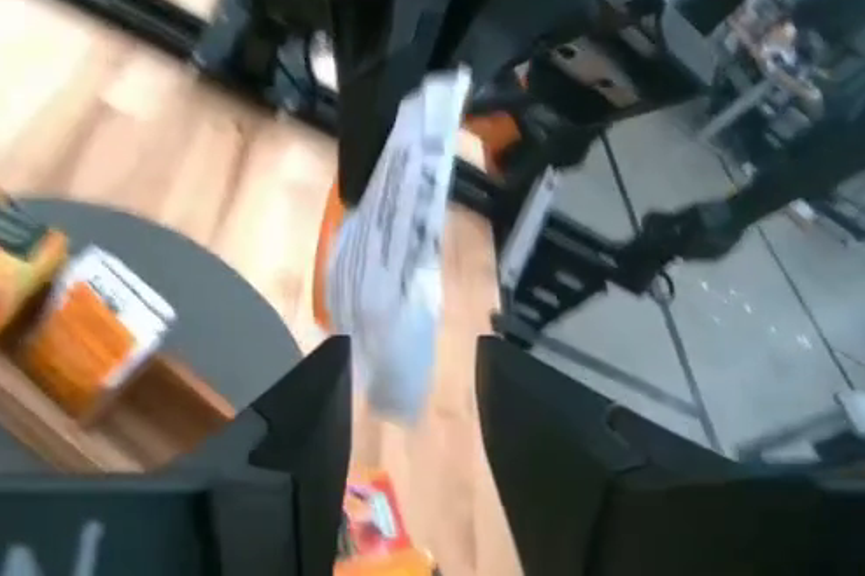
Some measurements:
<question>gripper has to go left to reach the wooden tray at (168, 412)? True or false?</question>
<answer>True</answer>
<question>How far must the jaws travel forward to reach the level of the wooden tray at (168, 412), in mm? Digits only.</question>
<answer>224</answer>
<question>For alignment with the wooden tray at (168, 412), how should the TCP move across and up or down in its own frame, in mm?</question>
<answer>142 left, 165 down</answer>
